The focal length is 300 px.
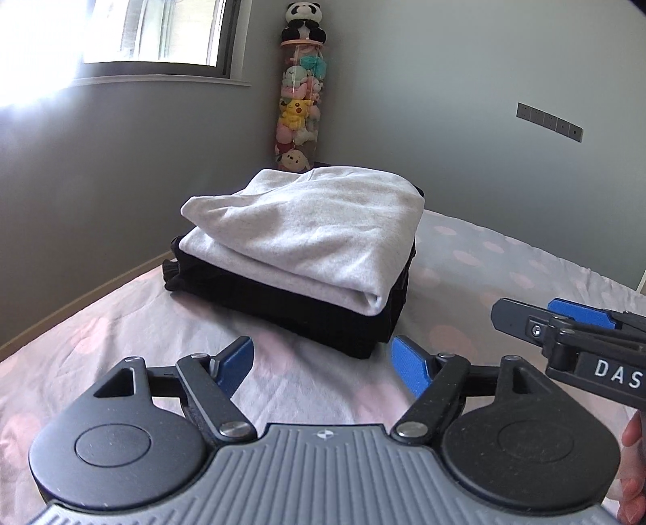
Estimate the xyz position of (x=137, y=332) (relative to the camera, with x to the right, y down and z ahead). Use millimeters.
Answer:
(-281, 94, 384)

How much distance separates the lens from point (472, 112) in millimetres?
1333

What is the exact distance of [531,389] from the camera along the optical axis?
0.245 feet

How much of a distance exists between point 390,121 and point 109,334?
5.555 ft

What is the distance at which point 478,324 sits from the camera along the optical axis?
1.575ft

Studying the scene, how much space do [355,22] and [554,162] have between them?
4.627 feet

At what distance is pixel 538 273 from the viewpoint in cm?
69.9

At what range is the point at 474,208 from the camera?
1533mm

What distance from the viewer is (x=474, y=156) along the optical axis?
1.429 metres

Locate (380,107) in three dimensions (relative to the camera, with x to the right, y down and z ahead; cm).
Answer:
(32.4, -95.5, 155.4)

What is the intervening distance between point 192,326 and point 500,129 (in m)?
1.677

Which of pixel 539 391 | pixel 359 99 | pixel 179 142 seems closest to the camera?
pixel 539 391

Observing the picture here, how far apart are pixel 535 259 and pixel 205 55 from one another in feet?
5.786

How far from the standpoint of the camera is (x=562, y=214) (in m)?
1.273

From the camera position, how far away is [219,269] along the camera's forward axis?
0.389 m

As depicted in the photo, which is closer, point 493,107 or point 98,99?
point 98,99

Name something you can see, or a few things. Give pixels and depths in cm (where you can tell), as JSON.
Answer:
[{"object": "pink-dotted bedsheet", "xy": [504, 258], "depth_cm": 74.4}, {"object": "folded light grey sweatshirt", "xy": [311, 234]}, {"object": "folded black garment", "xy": [282, 303], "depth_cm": 37.5}]

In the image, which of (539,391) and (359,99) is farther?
(359,99)
